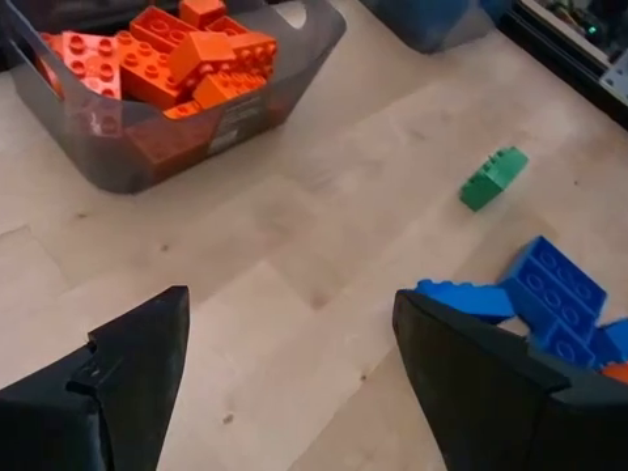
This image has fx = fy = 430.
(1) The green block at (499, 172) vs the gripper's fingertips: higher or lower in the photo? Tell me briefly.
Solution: In the photo, the green block at (499, 172) appears higher than the gripper's fingertips.
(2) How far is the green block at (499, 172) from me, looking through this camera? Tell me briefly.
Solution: Maybe 341 mm.
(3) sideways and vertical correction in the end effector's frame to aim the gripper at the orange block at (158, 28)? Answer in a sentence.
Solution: It's 81 mm left and 97 mm up in the gripper's frame.
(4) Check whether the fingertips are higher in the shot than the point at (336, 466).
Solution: Yes.
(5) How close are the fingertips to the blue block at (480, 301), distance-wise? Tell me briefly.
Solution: About 208 mm from the blue block at (480, 301).
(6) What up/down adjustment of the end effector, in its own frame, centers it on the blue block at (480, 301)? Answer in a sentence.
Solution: The TCP, moving up or down in the tool frame to center on the blue block at (480, 301), needs to go 72 mm down.
